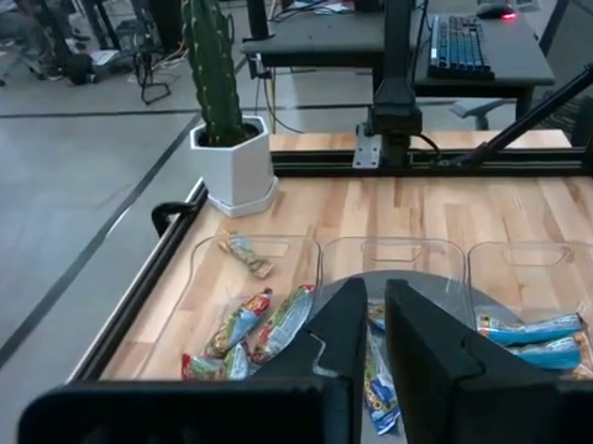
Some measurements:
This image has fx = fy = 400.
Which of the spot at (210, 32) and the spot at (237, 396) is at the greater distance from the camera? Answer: spot at (210, 32)
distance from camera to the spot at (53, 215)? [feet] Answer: 8.3
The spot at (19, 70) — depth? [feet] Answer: 16.8
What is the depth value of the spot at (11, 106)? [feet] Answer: 13.8
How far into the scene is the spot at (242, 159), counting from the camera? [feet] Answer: 2.3
